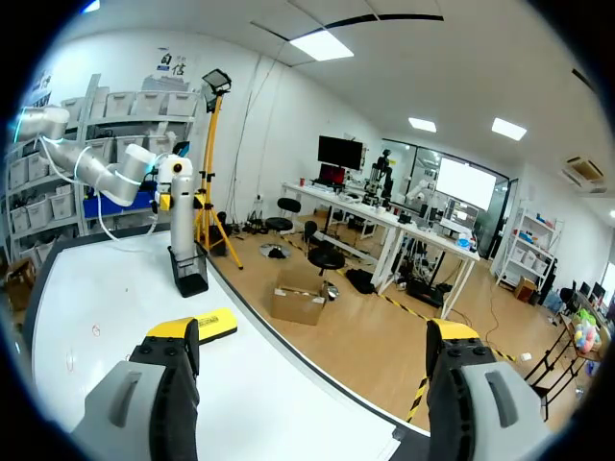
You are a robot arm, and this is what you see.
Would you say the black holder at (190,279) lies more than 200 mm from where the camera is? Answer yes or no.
yes
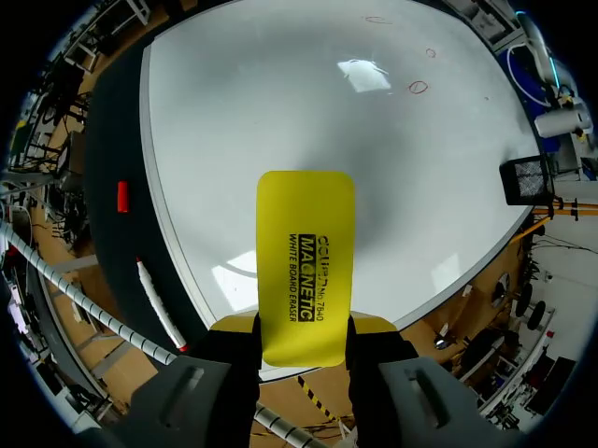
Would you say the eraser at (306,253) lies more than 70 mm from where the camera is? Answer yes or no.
yes
